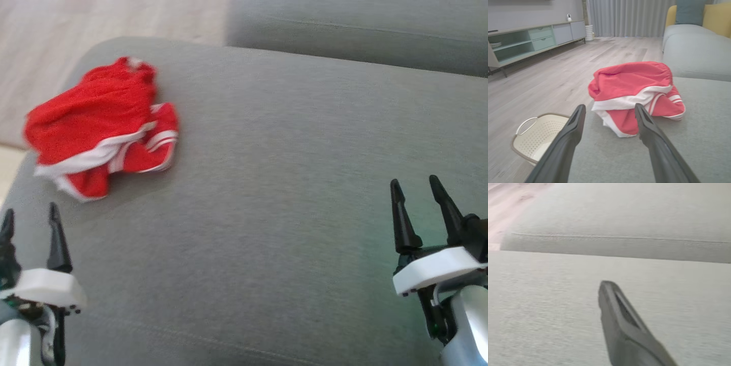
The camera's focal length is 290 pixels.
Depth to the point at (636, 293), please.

Roughly 31.4cm

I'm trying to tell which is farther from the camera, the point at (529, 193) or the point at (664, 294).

The point at (529, 193)

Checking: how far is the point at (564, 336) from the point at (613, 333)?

Roughly 16.7cm

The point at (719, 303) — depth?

Roughly 30.0cm

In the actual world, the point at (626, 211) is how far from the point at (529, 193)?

Roughly 174.4cm

